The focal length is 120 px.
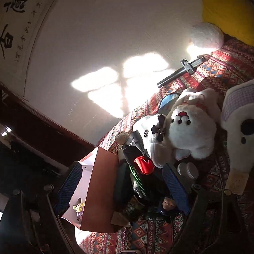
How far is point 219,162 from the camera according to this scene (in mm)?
203

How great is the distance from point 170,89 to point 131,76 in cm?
24.7

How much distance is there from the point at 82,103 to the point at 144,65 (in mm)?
489

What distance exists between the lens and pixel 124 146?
0.420 metres

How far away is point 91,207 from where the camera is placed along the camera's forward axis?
307 millimetres

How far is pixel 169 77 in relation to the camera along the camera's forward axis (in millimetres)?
536

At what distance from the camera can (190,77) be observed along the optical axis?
435mm

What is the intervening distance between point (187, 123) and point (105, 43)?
556mm

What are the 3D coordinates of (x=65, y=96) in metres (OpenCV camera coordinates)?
(-0.431, -0.216, 0.758)

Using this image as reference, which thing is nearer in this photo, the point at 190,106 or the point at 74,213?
the point at 190,106

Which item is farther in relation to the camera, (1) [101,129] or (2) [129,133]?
(1) [101,129]

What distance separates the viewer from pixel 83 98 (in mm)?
765

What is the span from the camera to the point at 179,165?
23.8 cm

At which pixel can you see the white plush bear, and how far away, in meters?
(190, 127), 0.230 meters

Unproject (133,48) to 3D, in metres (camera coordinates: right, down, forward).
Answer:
(0.040, -0.403, 0.519)

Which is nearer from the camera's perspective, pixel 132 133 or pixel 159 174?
pixel 159 174

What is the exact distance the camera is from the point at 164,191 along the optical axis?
0.246m

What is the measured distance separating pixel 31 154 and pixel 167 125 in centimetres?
216.8
